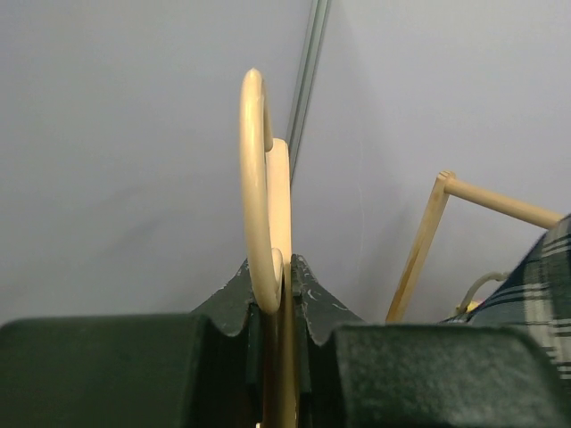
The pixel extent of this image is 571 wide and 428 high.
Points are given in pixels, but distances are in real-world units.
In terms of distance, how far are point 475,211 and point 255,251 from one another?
0.789 metres

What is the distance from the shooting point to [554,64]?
25.18 inches

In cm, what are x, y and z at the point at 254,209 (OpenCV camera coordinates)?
(-0.8, -0.2, 8.3)

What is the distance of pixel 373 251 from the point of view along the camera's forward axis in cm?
85.6

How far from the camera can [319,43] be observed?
2.456ft

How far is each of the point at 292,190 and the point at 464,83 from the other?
0.438 meters

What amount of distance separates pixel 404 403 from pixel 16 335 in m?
0.037

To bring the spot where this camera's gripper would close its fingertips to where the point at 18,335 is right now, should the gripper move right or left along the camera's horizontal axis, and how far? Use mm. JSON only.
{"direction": "left", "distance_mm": 24}

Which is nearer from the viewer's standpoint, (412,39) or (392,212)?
(412,39)

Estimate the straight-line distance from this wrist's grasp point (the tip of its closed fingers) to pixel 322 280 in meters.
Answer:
0.796

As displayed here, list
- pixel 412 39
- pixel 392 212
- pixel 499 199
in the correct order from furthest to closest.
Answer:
pixel 392 212
pixel 412 39
pixel 499 199

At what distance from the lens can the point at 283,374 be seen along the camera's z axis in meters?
0.098

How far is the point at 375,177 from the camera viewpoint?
2.629 ft

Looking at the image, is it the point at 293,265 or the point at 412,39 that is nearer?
the point at 293,265

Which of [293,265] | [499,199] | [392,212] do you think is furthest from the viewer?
[392,212]

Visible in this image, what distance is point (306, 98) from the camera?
0.785 m

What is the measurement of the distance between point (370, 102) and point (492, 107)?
23.9 centimetres

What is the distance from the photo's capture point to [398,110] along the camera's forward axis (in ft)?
2.439

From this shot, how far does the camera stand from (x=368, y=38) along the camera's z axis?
0.723 meters

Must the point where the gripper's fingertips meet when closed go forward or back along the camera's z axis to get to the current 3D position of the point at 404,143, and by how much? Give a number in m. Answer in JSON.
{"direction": "forward", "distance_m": 0.610}

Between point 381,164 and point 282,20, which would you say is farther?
point 381,164

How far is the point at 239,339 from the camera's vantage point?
63 millimetres

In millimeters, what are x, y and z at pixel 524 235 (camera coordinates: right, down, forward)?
(508, 40, 736)

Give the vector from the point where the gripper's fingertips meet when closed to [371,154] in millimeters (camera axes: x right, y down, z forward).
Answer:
(194, -161, 640)

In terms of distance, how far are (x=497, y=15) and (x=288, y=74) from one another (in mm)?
407

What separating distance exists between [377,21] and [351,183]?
0.343 meters

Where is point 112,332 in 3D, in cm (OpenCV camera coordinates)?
(-1.7, 1.1, 3.3)
